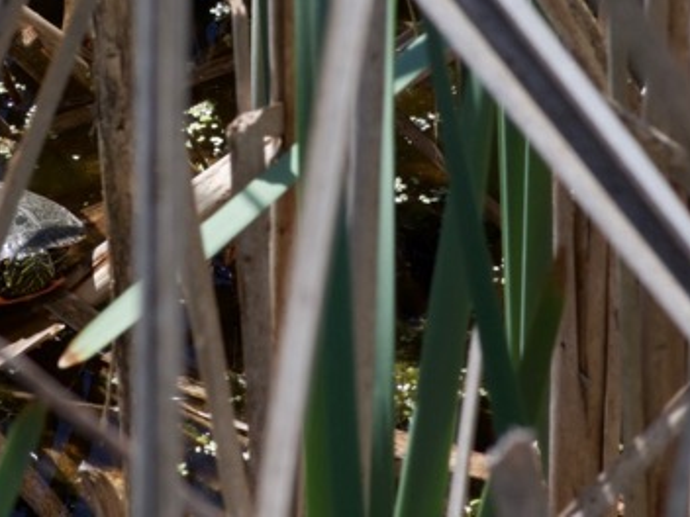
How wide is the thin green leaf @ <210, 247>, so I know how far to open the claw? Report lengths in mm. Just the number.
17
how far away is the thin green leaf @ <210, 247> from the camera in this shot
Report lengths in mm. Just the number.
1406
